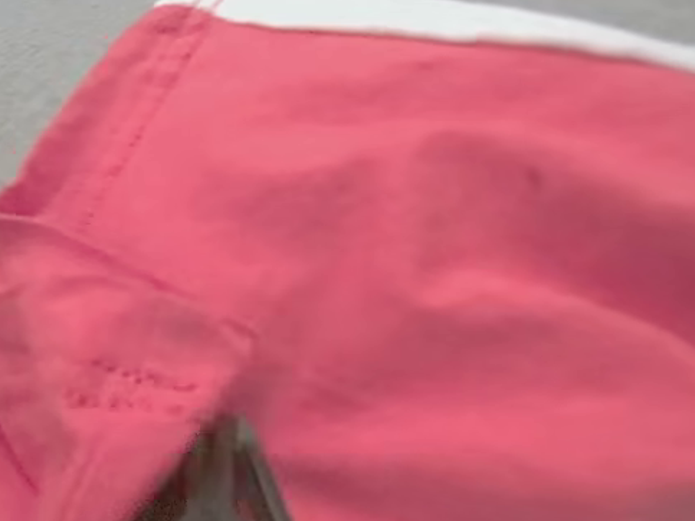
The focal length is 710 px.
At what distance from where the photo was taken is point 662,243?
10.1 cm

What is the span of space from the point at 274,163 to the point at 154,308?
0.04m

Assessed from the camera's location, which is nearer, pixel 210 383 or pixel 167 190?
pixel 210 383

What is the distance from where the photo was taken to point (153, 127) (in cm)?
13.5

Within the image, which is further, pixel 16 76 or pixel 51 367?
pixel 16 76

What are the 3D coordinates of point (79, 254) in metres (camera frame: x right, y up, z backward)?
(-0.041, 0.002, -0.106)

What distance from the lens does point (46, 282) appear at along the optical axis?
0.10 m

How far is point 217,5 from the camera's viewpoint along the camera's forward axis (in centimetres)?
16.2

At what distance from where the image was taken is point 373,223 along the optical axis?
0.11 meters

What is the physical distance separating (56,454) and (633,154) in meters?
0.09

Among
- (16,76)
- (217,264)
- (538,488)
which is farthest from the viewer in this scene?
(16,76)

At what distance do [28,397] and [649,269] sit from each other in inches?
3.35

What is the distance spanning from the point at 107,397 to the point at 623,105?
0.08 m

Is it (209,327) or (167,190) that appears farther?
(167,190)

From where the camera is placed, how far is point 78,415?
8.2 cm

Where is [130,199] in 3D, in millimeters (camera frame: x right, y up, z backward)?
(-37, 11, -122)

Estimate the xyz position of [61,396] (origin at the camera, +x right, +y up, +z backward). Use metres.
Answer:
(-0.036, -0.017, -0.085)

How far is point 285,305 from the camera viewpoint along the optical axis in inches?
4.02

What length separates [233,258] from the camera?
0.11 meters

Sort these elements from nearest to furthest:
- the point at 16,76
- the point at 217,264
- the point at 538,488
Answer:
the point at 538,488
the point at 217,264
the point at 16,76

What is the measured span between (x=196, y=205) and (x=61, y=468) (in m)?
0.05

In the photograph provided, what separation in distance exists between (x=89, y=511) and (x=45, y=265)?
43 millimetres

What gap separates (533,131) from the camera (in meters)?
0.11
